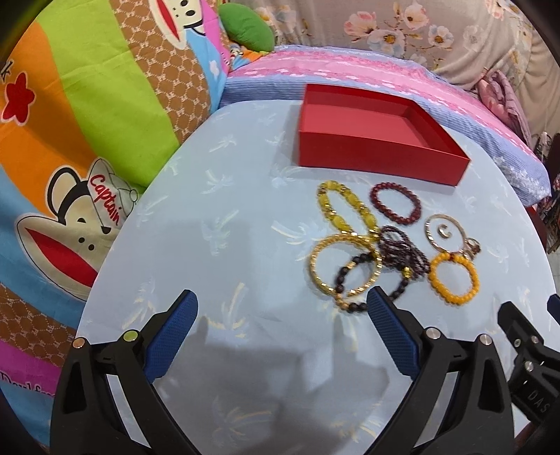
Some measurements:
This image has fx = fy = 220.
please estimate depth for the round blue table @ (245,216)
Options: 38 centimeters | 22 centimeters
22 centimeters

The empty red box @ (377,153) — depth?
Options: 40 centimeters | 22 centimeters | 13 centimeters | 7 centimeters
22 centimeters

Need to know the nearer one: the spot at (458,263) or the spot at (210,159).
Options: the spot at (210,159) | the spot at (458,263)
the spot at (458,263)

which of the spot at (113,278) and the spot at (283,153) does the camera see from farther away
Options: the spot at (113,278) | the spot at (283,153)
the spot at (283,153)

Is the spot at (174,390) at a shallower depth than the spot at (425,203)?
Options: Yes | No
Yes

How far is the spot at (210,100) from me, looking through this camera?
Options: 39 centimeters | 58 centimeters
39 centimeters

